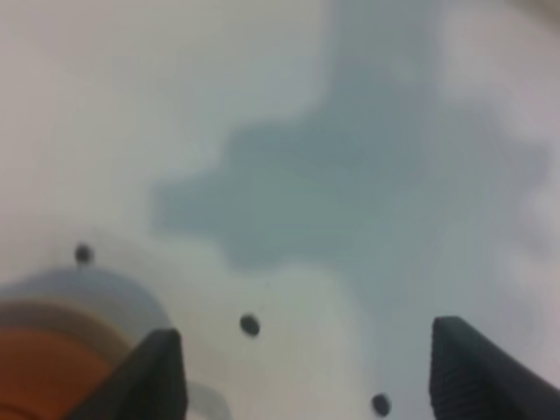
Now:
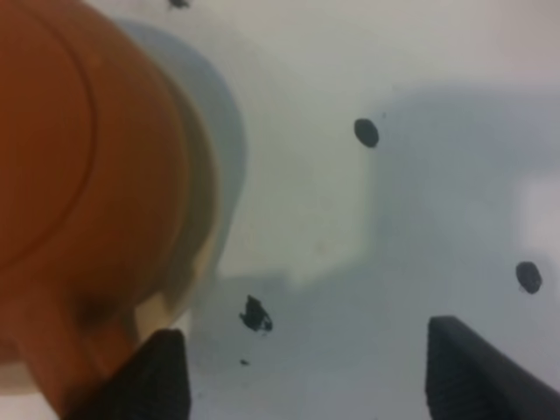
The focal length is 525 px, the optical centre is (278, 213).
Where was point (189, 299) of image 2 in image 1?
out of view
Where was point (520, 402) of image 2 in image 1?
on the gripper
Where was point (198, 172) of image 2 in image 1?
hidden
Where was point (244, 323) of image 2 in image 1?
out of view
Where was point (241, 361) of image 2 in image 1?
out of view
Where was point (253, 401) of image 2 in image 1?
out of view
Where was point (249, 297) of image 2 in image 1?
out of view
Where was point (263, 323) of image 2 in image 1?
out of view
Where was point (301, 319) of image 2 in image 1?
out of view
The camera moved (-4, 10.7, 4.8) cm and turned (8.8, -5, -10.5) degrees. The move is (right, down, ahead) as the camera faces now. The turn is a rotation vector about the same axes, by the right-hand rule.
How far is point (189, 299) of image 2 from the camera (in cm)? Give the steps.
Match in image 1: out of view, so can't triangulate
Depth ≈ 15.8 cm
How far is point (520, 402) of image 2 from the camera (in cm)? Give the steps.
Match in image 1: it moves with the camera, so can't triangulate
Depth ≈ 8.1 cm
